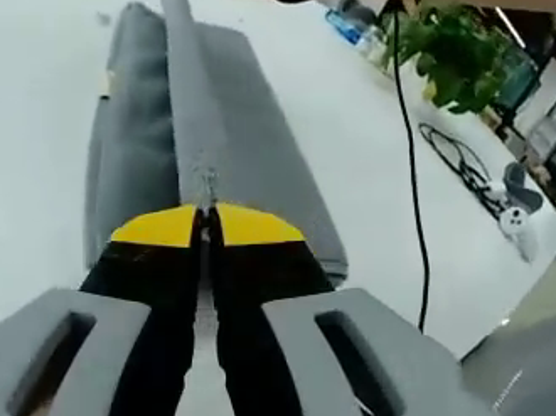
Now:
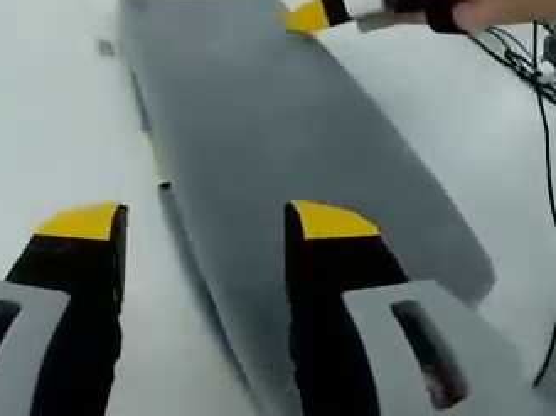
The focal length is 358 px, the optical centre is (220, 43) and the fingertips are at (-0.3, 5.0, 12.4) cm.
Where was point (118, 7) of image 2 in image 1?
[125, 19]
